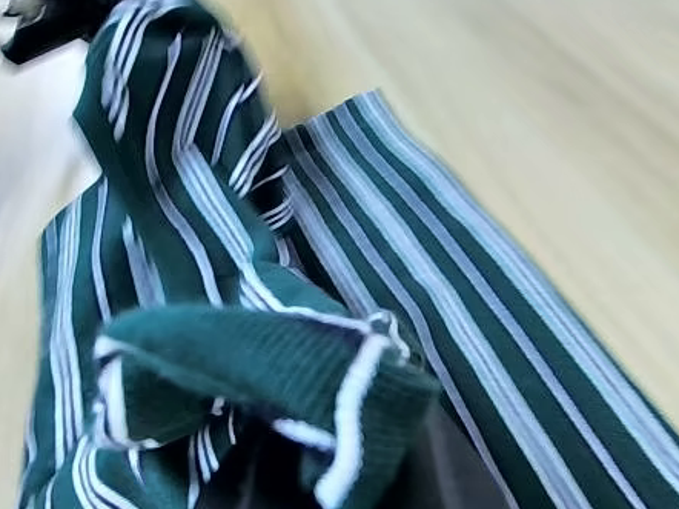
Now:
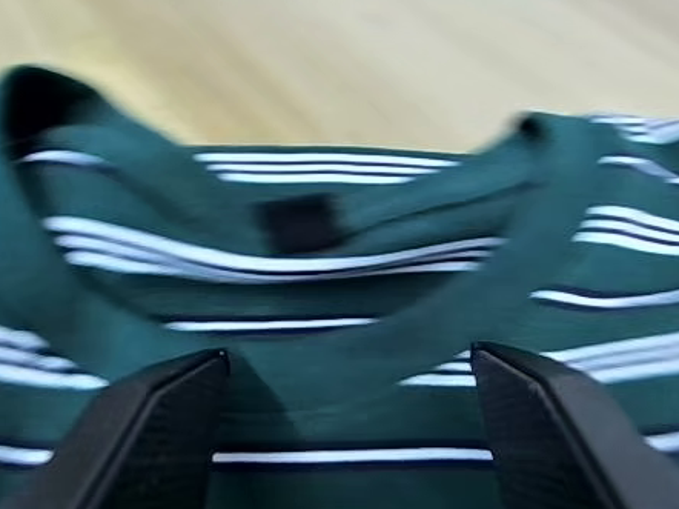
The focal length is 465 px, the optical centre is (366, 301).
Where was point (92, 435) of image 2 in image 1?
on the gripper
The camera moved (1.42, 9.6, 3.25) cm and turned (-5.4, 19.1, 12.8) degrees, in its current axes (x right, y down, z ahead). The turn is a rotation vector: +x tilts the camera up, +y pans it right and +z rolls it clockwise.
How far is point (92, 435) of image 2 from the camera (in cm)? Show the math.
In image 1: it moves with the camera, so can't triangulate
Depth by eye ≈ 6.3 cm
